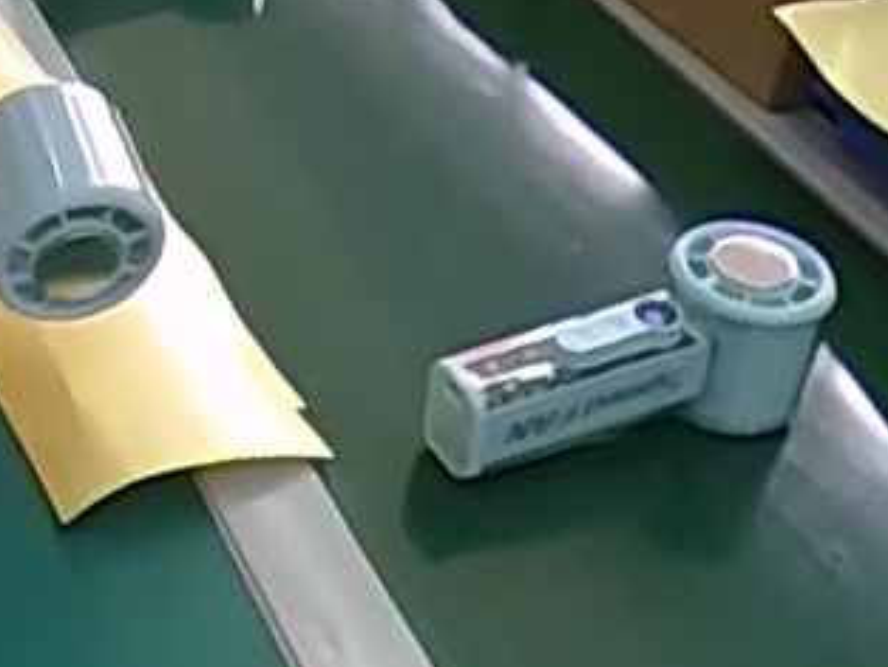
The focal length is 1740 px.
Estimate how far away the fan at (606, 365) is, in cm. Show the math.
Endpoints: (427, 376), (831, 313)
Real size ≈ 14.6 cm
Size in pixels = √((831 − 427)² + (376 − 313)²) = 409 px
Depth = focal length × real size / size in pixels = 1740 × 14.6 / 409 = 62.1 cm
